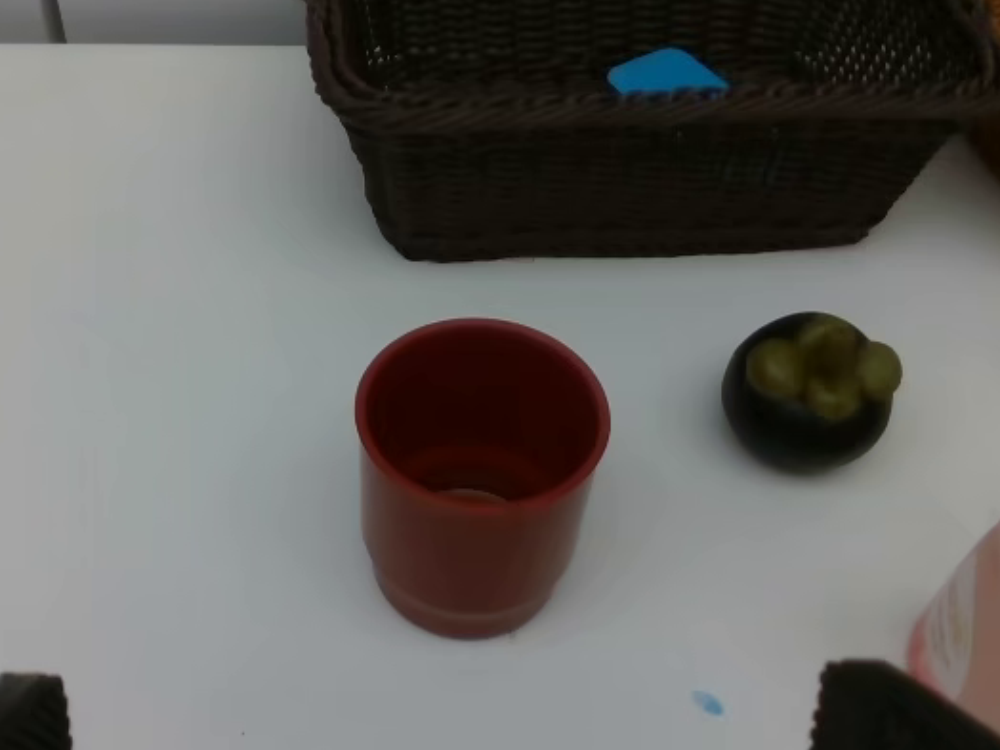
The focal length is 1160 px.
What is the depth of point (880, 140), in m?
0.480
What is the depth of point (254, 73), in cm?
62.7
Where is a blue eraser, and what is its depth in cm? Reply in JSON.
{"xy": [665, 73], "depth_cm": 59.3}
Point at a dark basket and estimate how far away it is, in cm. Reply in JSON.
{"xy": [626, 176], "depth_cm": 49.1}
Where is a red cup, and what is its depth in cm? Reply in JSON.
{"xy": [483, 476], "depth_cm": 43.7}
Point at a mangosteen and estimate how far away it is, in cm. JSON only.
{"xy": [812, 390], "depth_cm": 43.0}
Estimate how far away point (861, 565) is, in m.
0.435
